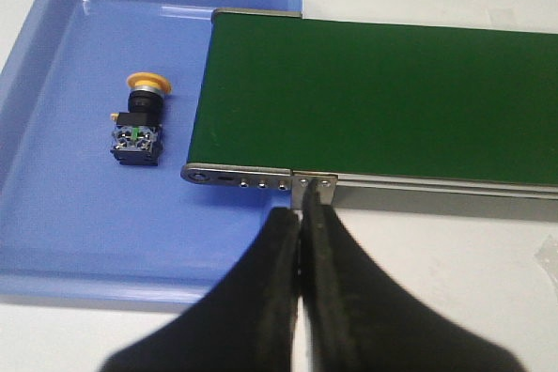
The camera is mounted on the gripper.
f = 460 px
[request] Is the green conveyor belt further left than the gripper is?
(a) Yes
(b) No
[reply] (b) No
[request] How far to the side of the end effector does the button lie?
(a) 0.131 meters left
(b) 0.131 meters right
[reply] (a) 0.131 meters left
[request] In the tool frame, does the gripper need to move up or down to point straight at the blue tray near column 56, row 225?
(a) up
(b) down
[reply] (b) down
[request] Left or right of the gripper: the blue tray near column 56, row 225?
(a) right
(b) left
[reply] (b) left
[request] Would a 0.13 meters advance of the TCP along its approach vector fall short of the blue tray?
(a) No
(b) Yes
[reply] (b) Yes
